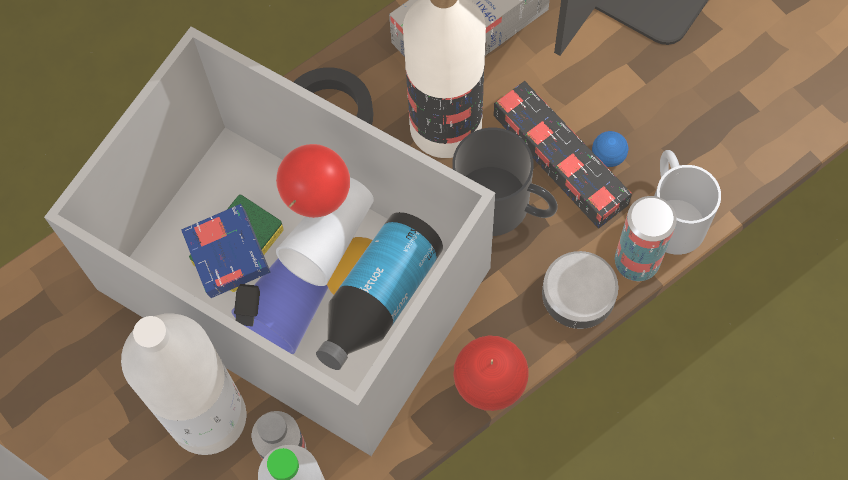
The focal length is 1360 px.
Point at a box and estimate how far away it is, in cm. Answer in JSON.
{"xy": [225, 251], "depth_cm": 149.8}
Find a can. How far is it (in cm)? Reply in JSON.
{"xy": [580, 289], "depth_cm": 153.8}
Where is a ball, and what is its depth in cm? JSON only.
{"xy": [610, 148], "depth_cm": 159.6}
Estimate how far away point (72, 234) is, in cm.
137.8
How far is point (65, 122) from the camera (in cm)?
236.5
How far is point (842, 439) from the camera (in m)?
2.13
